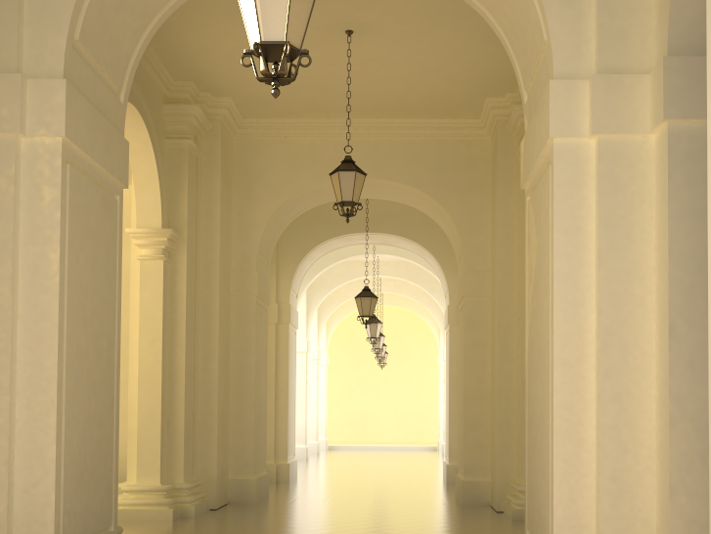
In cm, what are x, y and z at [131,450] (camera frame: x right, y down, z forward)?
(-339, 277, 1283)

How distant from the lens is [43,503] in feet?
20.1

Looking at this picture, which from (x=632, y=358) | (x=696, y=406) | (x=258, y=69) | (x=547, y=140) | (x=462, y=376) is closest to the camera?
(x=696, y=406)

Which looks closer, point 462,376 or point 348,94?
point 348,94

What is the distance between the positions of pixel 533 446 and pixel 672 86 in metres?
2.93

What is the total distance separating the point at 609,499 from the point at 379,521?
6.60 metres

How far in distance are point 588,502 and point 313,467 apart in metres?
18.8

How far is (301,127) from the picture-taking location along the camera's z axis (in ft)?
50.1

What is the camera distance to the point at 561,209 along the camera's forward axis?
629 centimetres

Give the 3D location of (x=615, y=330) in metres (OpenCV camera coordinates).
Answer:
(1.85, 0.45, 6.02)

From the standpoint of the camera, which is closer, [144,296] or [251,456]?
[144,296]

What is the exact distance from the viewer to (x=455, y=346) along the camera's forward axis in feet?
62.6

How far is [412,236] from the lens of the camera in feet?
64.2

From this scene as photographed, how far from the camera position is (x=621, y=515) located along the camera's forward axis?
579 cm

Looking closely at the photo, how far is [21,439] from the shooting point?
620cm

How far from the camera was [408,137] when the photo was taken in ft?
50.0

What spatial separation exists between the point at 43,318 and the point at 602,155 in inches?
166

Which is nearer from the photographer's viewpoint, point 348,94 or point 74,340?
point 74,340

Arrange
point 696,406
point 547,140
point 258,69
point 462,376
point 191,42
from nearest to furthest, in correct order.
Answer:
1. point 696,406
2. point 547,140
3. point 191,42
4. point 258,69
5. point 462,376

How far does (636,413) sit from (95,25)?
5.10 meters

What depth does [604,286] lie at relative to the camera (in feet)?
19.9

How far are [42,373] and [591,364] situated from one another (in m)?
3.98

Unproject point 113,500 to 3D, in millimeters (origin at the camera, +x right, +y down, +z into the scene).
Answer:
(-2115, 2034, 7371)
